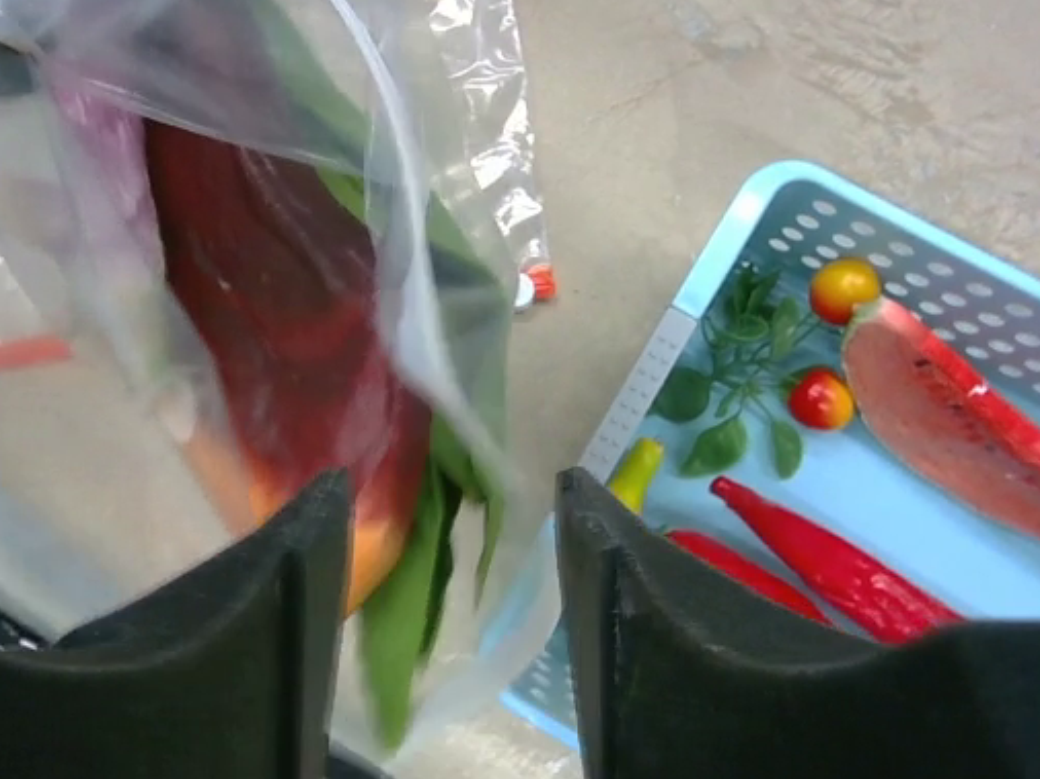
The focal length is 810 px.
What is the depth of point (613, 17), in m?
0.36
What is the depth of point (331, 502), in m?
0.15
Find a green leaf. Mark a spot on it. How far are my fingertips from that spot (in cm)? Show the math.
Where the fingertips would meet: at (453, 485), depth ≈ 15.0 cm
Green leaf: at (722, 444), depth ≈ 33.6 cm
Ahead = object depth - fingertip depth = 33.6 - 15.0 = 18.6 cm
Right of the fingertips ≈ 11.1 cm
Down from the fingertips ≈ 0.3 cm
Total distance = √(ahead² + right² + down²) = √(18.6² + 11.1² + 0.3²) = 21.7 cm
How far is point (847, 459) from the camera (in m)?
0.34
